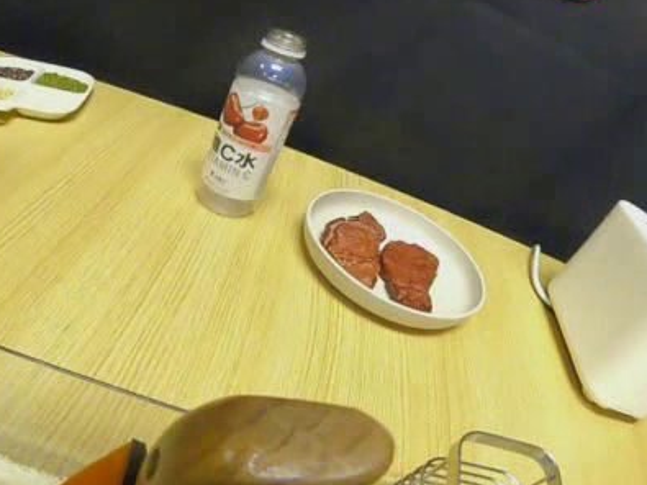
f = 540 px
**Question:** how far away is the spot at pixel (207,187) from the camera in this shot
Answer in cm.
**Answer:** 45.6 cm

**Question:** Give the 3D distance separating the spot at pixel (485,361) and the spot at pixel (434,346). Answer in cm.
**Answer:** 5.5 cm

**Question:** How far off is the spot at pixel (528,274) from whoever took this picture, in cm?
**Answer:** 63.0 cm

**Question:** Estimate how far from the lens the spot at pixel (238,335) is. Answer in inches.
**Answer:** 13.8 in

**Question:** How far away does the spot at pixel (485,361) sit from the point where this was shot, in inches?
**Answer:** 17.4 in

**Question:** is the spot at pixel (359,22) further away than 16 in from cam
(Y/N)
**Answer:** Y

